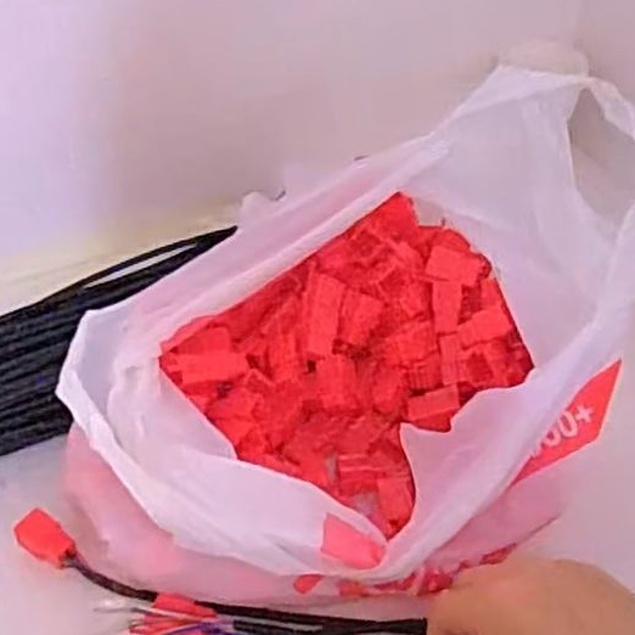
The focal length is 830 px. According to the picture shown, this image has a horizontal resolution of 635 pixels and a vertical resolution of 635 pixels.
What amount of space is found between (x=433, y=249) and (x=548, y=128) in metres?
0.09

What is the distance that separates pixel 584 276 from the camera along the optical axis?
1.463ft

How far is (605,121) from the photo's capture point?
465mm

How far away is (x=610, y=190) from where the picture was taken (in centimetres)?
45.5

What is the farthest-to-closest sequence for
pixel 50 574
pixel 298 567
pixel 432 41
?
pixel 432 41 > pixel 50 574 > pixel 298 567

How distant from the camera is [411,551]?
0.37 meters

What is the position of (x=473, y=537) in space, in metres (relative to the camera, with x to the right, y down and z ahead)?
(0.078, 0.110, 0.400)

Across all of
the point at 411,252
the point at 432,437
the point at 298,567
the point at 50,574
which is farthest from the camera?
the point at 411,252

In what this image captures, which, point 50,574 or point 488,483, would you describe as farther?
point 50,574

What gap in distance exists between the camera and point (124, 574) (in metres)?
0.42

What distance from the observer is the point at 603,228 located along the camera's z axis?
446 millimetres

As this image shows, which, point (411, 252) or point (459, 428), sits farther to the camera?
point (411, 252)

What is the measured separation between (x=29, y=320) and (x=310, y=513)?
29.4cm

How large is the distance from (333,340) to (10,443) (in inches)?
8.18

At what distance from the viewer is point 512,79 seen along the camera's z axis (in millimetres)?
475

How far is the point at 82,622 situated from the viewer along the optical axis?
428 mm

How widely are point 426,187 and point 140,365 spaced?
0.641 feet

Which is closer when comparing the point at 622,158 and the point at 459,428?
the point at 459,428

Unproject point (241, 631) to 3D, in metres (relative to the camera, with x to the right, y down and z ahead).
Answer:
(-0.037, 0.153, 0.391)

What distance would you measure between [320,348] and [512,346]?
0.11 meters

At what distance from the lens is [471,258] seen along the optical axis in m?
0.49

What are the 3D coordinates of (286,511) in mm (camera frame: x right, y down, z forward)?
(-14, 89, 374)

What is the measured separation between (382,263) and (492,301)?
0.07 m
